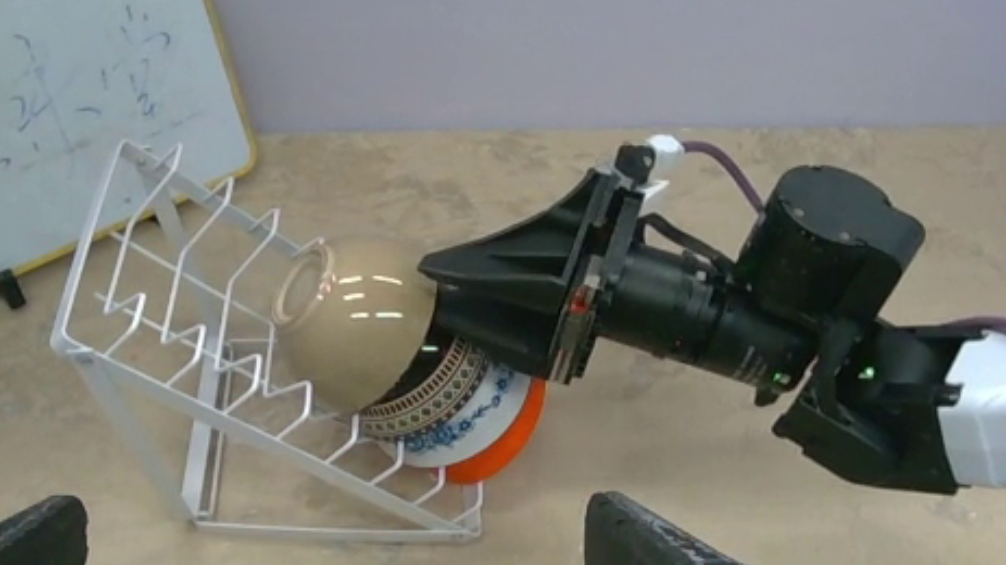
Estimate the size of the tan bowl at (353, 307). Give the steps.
Physical size ≈ 9.7 cm
Edges: (311, 379), (397, 241)
Apparent size = √((397 − 311)² + (379 − 241)²) = 163 px
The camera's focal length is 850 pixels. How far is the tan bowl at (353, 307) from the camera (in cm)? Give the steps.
Depth = focal length × physical size ÷ apparent size = 850 × 9.7 ÷ 163 = 50.6 cm
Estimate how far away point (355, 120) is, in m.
0.84
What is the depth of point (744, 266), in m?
0.42
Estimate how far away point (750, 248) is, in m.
0.41
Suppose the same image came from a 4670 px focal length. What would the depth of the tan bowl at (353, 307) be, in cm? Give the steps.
Depth = focal length × physical size ÷ apparent size = 4670 × 9.7 ÷ 163 = 277.9 cm
